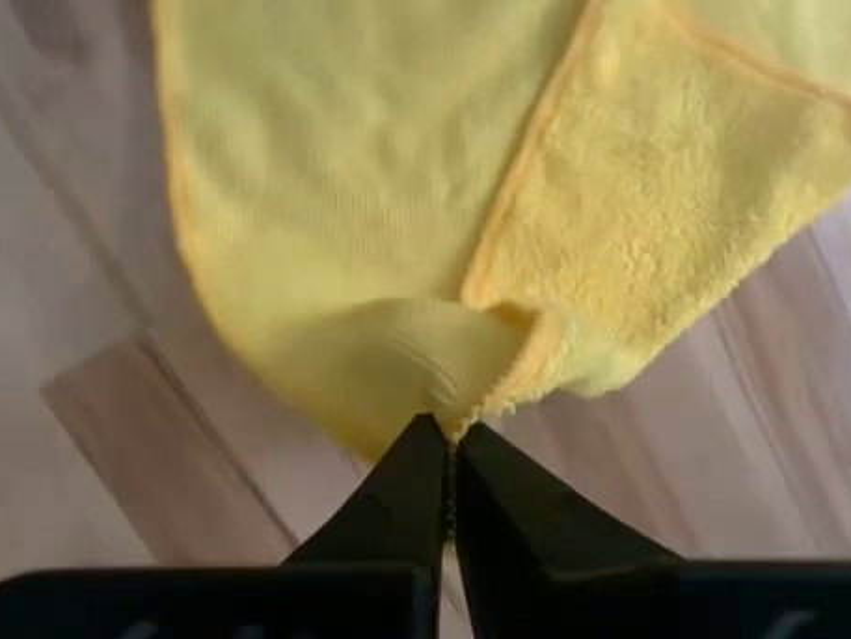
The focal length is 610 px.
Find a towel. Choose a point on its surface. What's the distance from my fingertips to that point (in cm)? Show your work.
Where the fingertips would meet: pixel (449, 440), depth: about 10.9 cm
Towel: pixel (486, 179), depth: about 21.8 cm
Ahead = object depth - fingertip depth = 21.8 - 10.9 = 10.9 cm
Right of the fingertips: about 2.4 cm
Down from the fingertips: about -7.6 cm
Distance = sqrt(ahead^2 + right^2 + down^2) = sqrt(10.9^2 + 2.4^2 + (-7.6)^2) = 13.5 cm
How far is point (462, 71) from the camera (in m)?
0.217
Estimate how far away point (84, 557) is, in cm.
20.5
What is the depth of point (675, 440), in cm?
25.4
